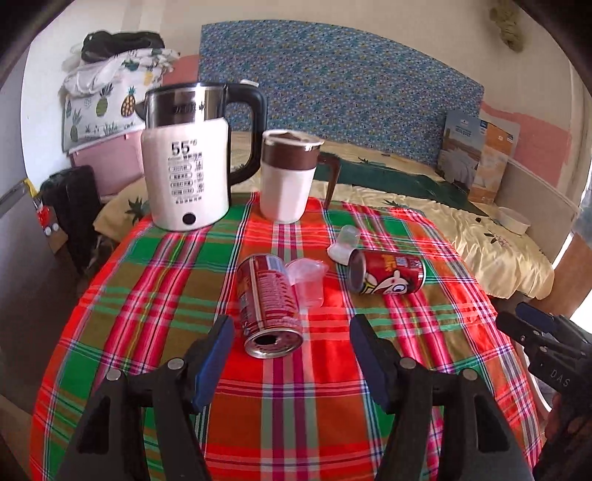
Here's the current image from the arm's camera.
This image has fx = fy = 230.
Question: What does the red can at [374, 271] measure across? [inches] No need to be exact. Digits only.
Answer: 2

